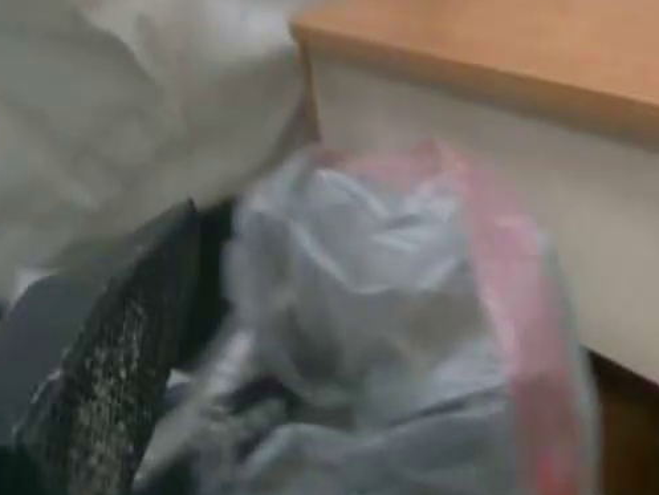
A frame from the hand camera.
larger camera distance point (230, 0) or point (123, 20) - point (230, 0)
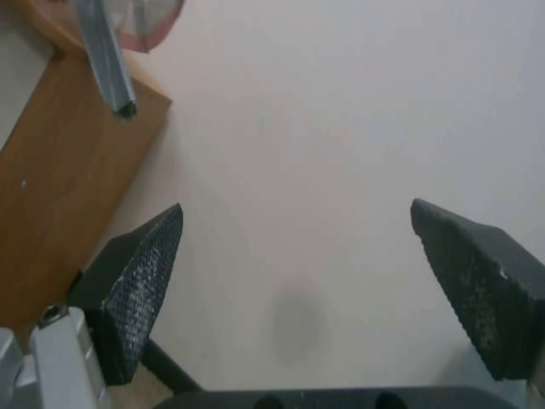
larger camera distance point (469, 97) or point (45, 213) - point (469, 97)
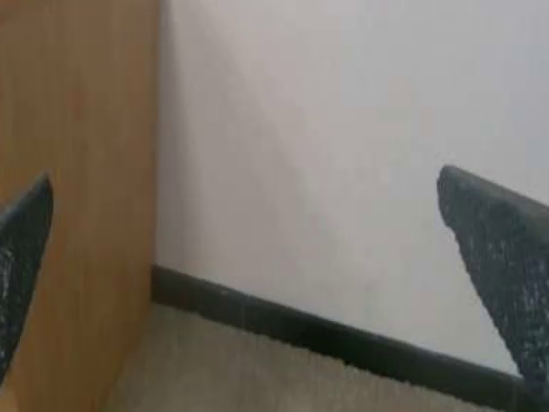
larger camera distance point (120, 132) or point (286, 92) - point (286, 92)
